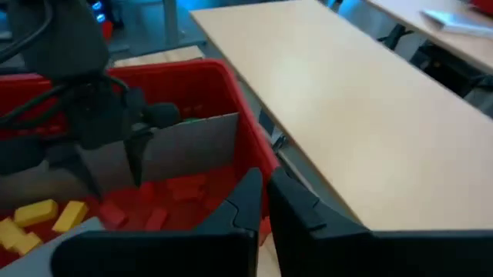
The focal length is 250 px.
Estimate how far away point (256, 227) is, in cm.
6.1
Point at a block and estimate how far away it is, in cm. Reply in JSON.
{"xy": [40, 211], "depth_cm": 47.8}
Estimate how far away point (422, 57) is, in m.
2.113
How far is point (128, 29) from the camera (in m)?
2.798
